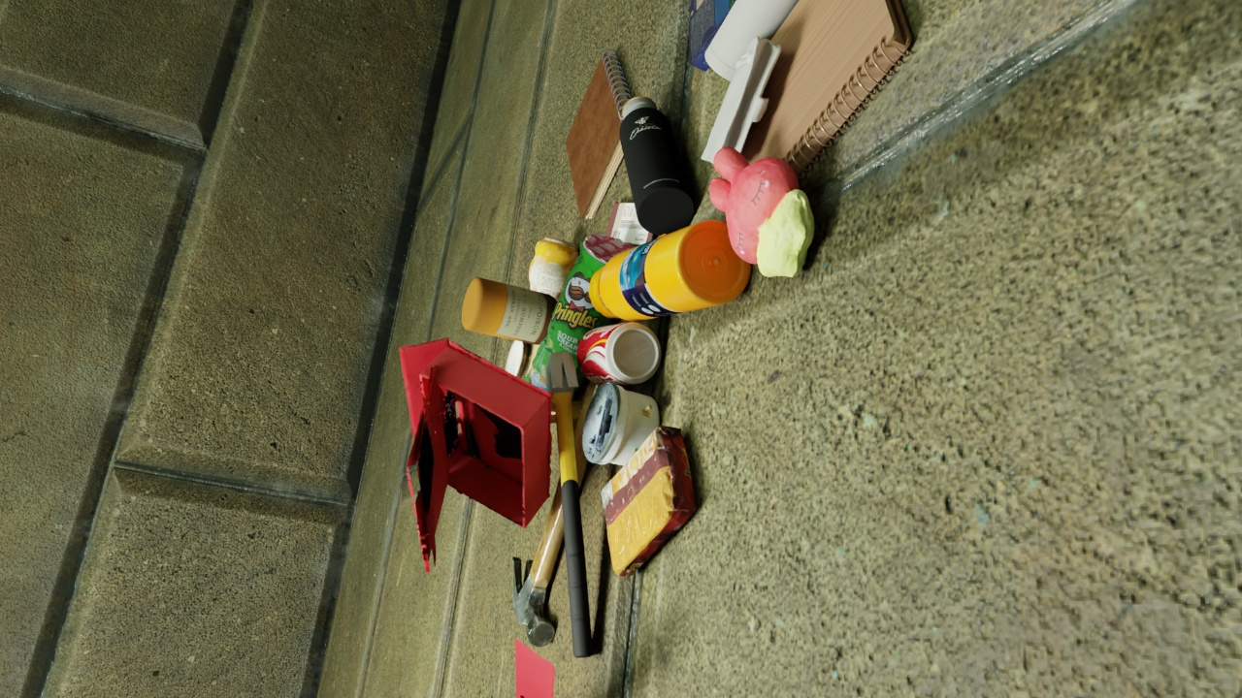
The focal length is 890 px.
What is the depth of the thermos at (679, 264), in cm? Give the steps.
Opposite edges: (593, 308), (735, 253)
Real span across the line of sight: about 15.0 cm
Span in the image = sqrt((735 - 593)^2 + (308 - 253)^2) = 152 px
Depth = focal length * real span / span in the image = 890 * 15.0 / 152 = 87.8 cm
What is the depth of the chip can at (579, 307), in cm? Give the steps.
Opposite edges: (612, 236), (545, 391)
Real span across the line of sight: about 20.3 cm
Span in the image = sqrt((612 - 545)^2 + (391 - 236)^2) = 169 px
Depth = focal length * real span / span in the image = 890 * 20.3 / 169 = 106.9 cm
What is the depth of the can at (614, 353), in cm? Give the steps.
Opposite edges: (576, 353), (661, 353)
Real span across the line of sight: about 9.1 cm
Span in the image = 661 - 576 = 85 px
Depth = focal length * real span / span in the image = 890 * 9.1 / 85 = 95.3 cm
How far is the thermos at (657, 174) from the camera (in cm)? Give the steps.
Opposite edges: (639, 96), (671, 232)
Real span across the line of sight: about 15.7 cm
Span in the image = sqrt((671 - 639)^2 + (232 - 96)^2) = 140 px
Depth = focal length * real span / span in the image = 890 * 15.7 / 140 = 99.8 cm
